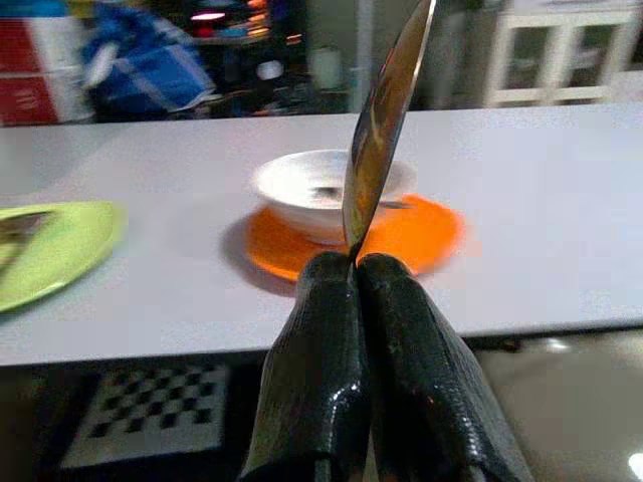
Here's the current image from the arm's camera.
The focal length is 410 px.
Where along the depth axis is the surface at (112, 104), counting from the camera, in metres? 0.946 metres
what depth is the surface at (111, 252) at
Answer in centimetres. 39.2 centimetres
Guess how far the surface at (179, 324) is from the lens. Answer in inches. 12.1 inches
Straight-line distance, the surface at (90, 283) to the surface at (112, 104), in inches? 29.4 inches
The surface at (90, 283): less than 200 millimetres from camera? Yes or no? no
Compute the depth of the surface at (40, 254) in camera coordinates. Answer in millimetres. 375 millimetres
